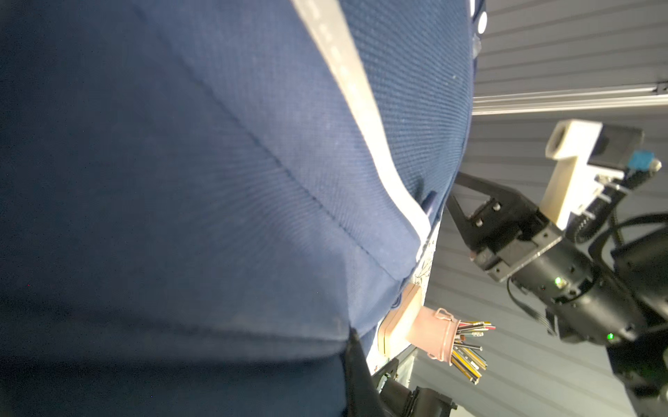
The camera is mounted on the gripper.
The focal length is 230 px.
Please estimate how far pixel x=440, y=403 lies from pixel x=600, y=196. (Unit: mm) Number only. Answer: 414
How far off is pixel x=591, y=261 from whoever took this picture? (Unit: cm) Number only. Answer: 20.9
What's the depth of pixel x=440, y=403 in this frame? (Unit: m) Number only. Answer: 0.428
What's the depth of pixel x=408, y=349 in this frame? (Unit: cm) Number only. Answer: 67.8
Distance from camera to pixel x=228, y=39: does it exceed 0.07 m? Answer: nope
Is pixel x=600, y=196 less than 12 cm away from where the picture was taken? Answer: nope
